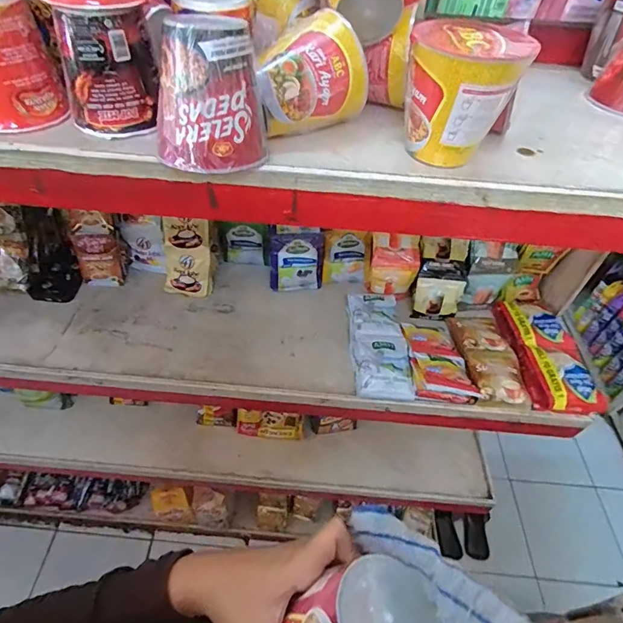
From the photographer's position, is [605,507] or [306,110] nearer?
[306,110]

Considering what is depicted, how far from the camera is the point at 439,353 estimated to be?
74.7cm

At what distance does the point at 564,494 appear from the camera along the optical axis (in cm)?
158.2

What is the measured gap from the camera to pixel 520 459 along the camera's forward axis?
5.337 ft

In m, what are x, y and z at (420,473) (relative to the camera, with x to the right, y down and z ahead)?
(0.259, 0.388, 1.042)

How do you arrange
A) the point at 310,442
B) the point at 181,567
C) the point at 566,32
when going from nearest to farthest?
the point at 181,567 < the point at 566,32 < the point at 310,442

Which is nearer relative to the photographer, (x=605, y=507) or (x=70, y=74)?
(x=70, y=74)

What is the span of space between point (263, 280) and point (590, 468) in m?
1.513

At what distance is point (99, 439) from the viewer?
1063mm

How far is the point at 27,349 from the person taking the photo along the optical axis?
0.733 meters

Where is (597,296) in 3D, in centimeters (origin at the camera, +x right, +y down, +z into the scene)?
(126.0, -7.0, 192.1)

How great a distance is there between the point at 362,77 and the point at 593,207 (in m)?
0.253

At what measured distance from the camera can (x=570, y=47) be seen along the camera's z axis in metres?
0.630

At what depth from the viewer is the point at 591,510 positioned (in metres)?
1.553

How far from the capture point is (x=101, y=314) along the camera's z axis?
77.5cm

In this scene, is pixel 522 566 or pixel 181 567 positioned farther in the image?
pixel 522 566

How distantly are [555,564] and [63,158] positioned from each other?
1.768 m

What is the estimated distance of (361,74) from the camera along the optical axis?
1.335 feet

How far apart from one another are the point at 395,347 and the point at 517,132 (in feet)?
1.194

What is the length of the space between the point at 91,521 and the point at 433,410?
4.077 ft

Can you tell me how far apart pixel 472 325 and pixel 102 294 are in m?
0.711

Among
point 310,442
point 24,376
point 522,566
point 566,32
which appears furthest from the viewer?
point 522,566

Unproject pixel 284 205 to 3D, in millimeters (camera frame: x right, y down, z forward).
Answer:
(-28, -107, 418)
